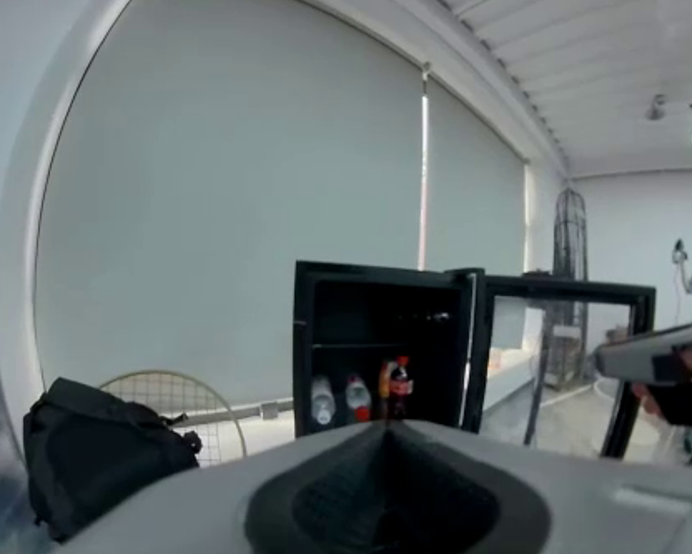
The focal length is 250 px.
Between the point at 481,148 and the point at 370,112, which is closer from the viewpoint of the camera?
the point at 370,112

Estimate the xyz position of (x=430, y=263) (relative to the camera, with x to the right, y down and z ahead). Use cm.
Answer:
(53.5, -9.0, 155.4)

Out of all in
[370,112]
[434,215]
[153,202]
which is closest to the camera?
[153,202]

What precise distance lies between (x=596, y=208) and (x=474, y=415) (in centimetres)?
364.5

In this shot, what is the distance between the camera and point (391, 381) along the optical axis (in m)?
0.691

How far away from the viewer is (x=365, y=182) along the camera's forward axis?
1.306m

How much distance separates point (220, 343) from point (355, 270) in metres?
0.770

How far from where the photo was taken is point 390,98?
54.36 inches

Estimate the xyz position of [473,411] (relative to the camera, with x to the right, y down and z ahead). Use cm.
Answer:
(29.5, 31.8, 49.6)

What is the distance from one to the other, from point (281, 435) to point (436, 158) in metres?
1.855

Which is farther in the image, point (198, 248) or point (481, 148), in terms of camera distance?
point (481, 148)

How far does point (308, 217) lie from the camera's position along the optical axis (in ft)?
3.817

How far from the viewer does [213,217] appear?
3.182ft

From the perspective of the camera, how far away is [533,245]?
2266 mm

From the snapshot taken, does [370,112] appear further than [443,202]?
No

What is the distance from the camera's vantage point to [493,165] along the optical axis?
1.958m

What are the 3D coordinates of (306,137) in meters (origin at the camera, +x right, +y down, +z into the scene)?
(-0.198, -0.672, 1.146)

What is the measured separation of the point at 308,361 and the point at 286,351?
0.691m

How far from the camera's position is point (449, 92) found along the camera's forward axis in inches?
65.96

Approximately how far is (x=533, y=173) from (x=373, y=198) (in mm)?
2362

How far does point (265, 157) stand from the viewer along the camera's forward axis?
1.058 m

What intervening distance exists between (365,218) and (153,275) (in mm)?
991

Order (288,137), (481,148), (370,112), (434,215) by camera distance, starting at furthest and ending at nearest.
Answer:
(481,148)
(434,215)
(370,112)
(288,137)
